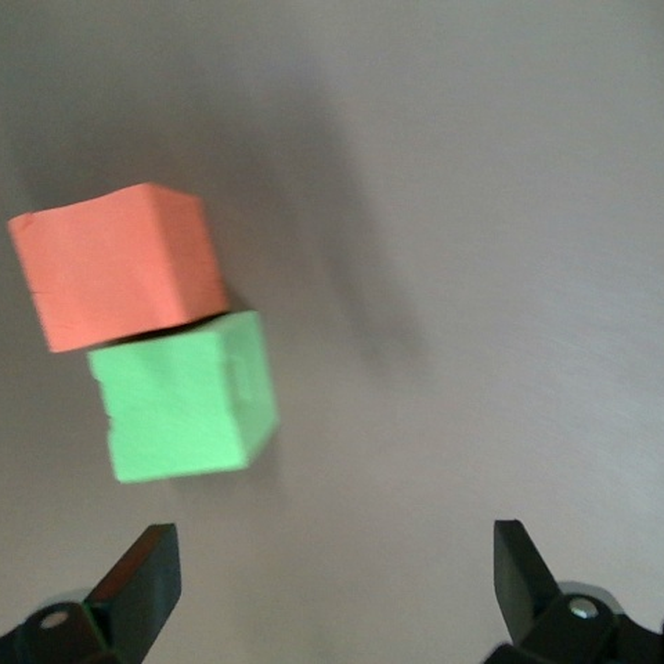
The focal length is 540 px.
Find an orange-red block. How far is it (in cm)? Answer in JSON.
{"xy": [118, 266], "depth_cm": 21.9}
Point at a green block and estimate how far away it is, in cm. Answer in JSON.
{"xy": [186, 394], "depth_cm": 22.0}
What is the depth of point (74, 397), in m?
0.297
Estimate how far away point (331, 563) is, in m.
0.298
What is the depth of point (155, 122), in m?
0.267
